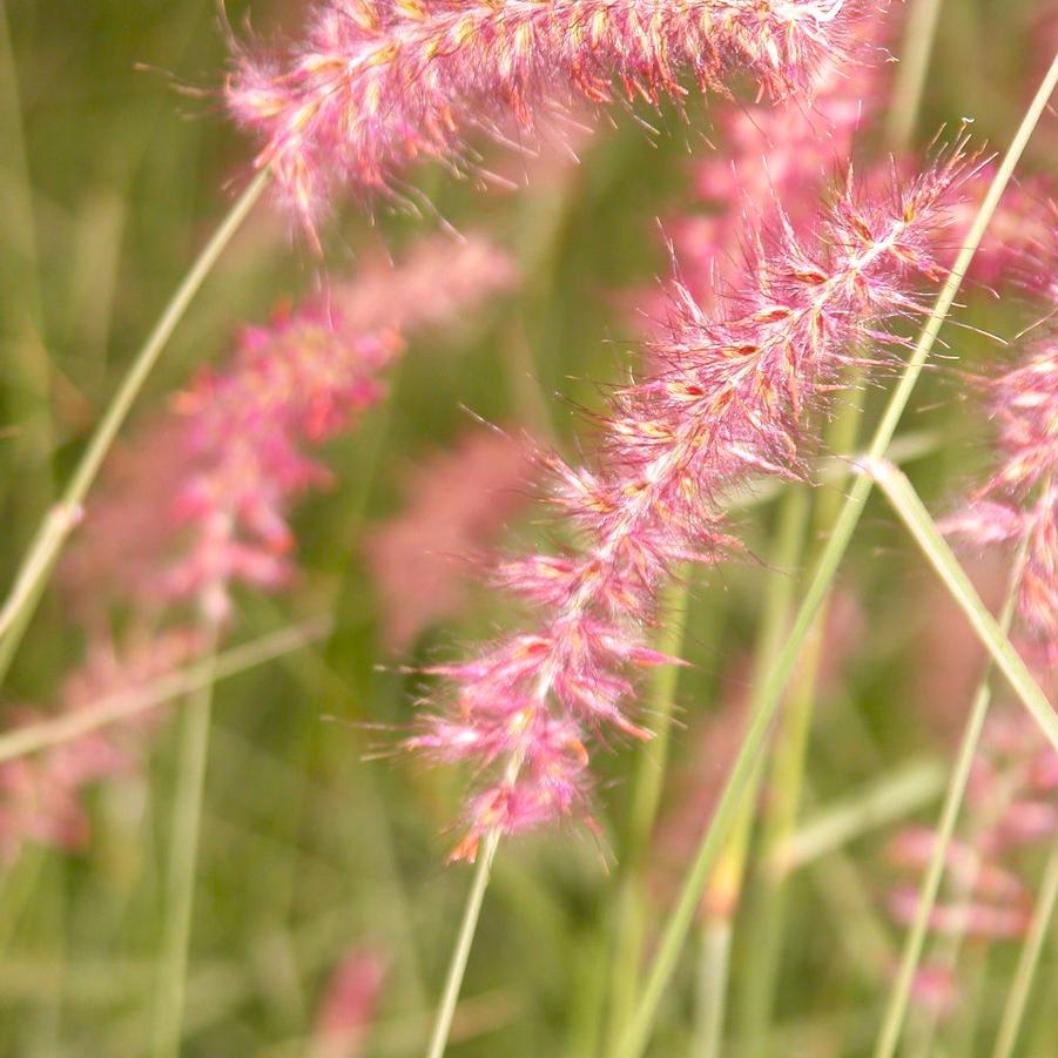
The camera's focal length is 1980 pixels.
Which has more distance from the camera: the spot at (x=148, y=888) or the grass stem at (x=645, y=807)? The spot at (x=148, y=888)
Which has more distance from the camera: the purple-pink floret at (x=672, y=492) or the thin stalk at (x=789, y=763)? The thin stalk
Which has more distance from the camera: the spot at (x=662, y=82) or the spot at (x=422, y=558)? The spot at (x=422, y=558)
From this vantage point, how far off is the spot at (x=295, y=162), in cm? 23.2 centimeters
